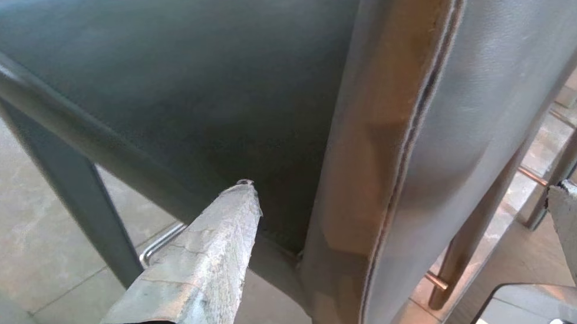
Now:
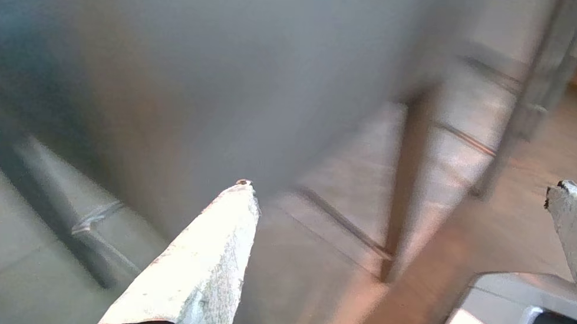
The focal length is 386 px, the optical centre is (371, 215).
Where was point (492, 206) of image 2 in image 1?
[540, 235]
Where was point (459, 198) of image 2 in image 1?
[506, 227]
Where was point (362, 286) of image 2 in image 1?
[415, 320]
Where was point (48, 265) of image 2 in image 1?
[101, 293]
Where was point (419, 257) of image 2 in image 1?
[471, 290]
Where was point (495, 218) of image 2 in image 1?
[545, 248]
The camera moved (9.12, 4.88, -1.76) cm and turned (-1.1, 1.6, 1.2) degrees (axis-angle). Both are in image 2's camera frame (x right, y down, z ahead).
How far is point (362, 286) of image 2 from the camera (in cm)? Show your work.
In image 1: (415, 320)
Lens distortion: small
Corrected for the turn = (415, 320) rotated by (1.1, -1.6, -1.2) degrees = (406, 311)
Disparity in x = 406 - 362 = 44 px
Pixels from centre = 406 - 371 = 35 px
Depth = (focal length × move right - pixels from centre × move ahead) / disparity = (386 × 9.12 - 35 × (-1.76)) / 44 = (3520.32 - (-61.6)) / 44 = 3581.92 / 44 = 81.4 cm
